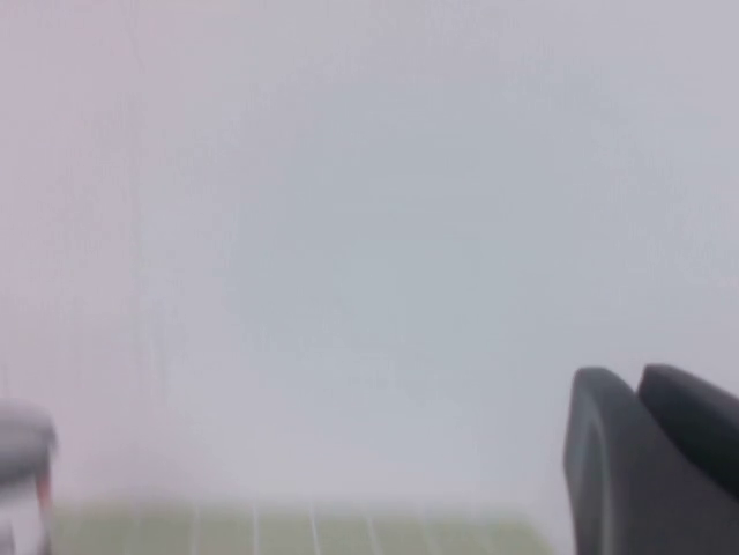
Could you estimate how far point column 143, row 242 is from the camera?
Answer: About 53.5 centimeters
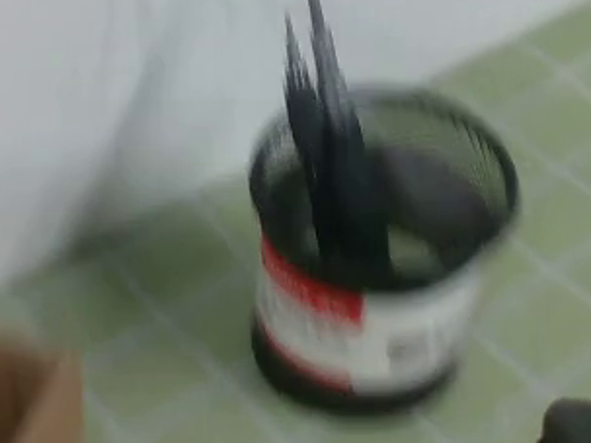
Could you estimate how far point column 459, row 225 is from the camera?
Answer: About 41.3 centimeters
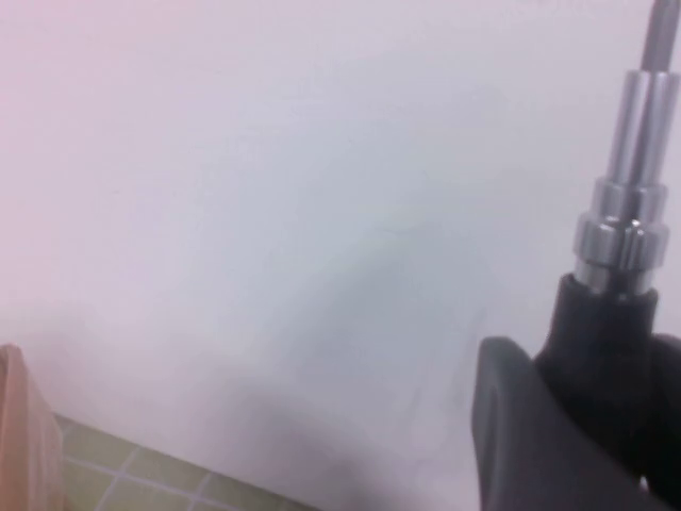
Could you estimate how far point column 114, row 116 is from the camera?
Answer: About 26.3 centimeters
